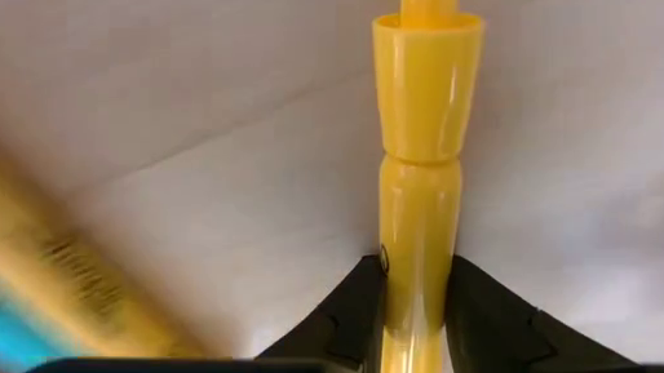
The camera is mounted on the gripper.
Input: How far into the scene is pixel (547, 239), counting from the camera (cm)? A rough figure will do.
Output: 10 cm
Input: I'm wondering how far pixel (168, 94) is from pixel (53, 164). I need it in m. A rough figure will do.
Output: 0.04 m
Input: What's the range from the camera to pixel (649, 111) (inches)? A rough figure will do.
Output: 3 in
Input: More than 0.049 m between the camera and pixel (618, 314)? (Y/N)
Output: Y
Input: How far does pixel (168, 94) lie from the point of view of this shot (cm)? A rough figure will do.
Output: 9 cm
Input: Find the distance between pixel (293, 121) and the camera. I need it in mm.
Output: 95 mm
